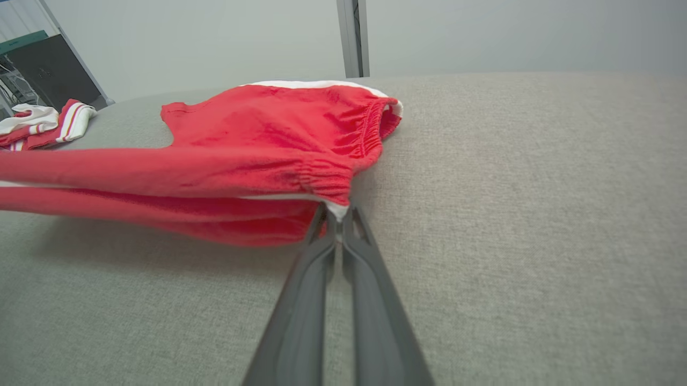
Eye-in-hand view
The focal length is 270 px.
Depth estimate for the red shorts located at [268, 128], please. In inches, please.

The camera is 9.8 inches from the red shorts located at [268, 128].

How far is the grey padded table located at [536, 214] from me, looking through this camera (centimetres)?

The grey padded table located at [536, 214] sits about 16.3 centimetres away.

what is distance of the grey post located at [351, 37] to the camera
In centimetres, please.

Approximately 63.5 centimetres.

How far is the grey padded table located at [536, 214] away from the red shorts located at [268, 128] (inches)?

Around 8.8 inches.

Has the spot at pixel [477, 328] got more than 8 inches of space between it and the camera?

No

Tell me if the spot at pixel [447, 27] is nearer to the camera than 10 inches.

No

